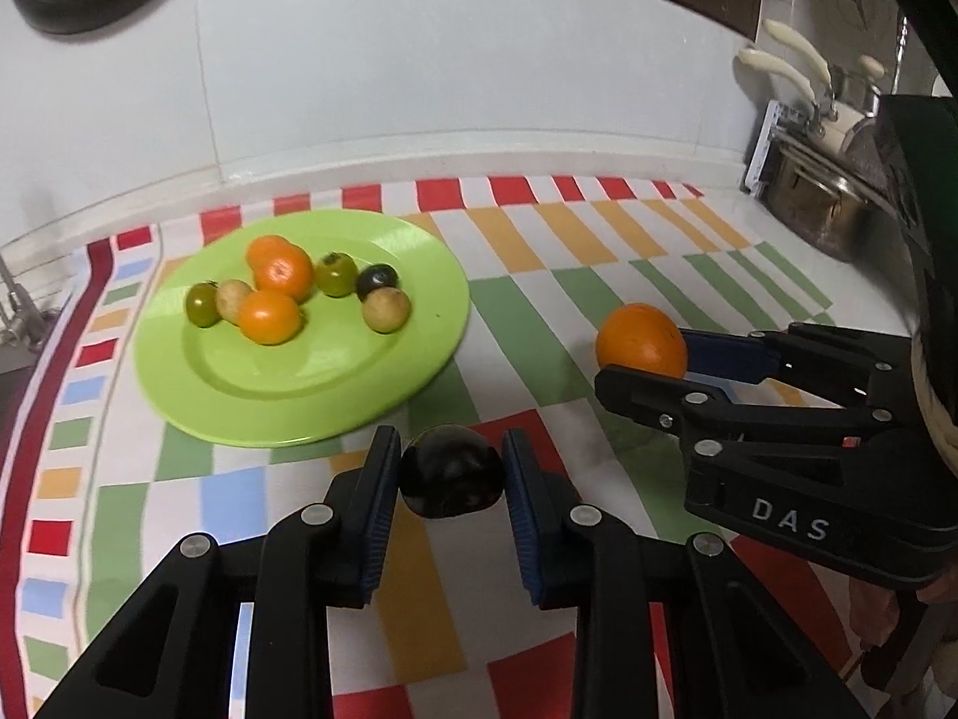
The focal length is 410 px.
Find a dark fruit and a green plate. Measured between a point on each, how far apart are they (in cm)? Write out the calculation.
Dark fruit: at (449, 470), depth ~ 10.4 cm
Green plate: at (225, 388), depth ~ 20.1 cm
Difference across the image ~ 12.3 cm
Depth difference = 20.1 - 10.4 = 9.7 cm
Distance = sqrt(difference across the image**2 + depth difference**2) = sqrt(12.3**2 + 9.7**2) = 15.7 cm
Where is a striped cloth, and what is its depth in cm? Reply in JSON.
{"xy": [449, 661], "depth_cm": 12.0}
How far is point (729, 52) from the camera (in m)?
0.359
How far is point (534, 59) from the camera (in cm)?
33.5
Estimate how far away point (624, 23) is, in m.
0.320
